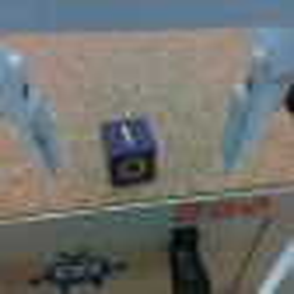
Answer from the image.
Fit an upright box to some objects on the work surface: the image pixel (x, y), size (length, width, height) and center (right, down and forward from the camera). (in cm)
- purple cube: [131, 148]; [3.6, 3.3, 3.6]; [-1.4, 0.5, 28.0] cm

